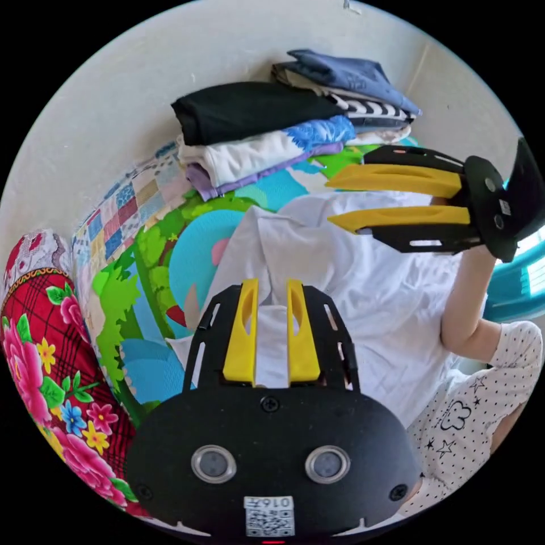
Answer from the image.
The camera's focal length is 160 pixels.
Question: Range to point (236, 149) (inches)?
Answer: About 9.8 inches from the camera.

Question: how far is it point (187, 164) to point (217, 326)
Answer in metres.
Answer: Around 0.421 metres.

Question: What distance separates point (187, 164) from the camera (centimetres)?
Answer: Close to 30.2 centimetres.

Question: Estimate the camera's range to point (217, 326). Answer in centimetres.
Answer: 8.0 centimetres from the camera.

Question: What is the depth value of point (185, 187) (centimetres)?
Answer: It's roughly 33.9 centimetres from the lens.

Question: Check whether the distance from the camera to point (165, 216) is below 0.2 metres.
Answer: no

